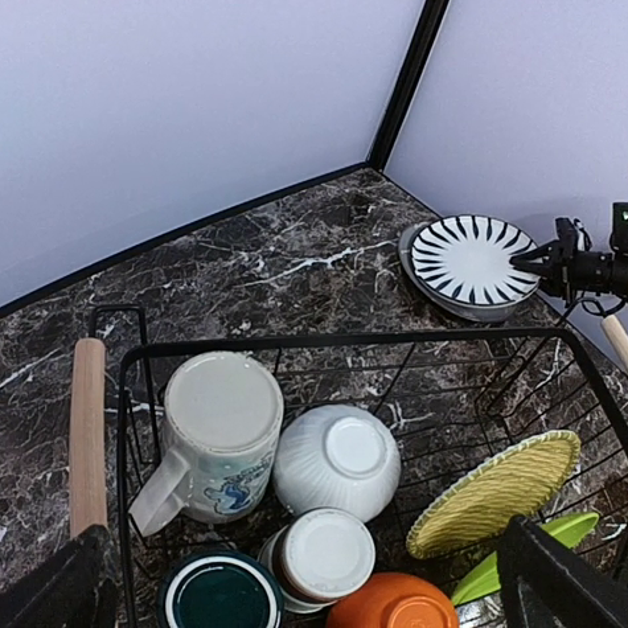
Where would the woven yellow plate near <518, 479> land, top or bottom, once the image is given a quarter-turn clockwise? bottom
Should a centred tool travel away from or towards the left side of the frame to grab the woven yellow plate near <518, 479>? away from
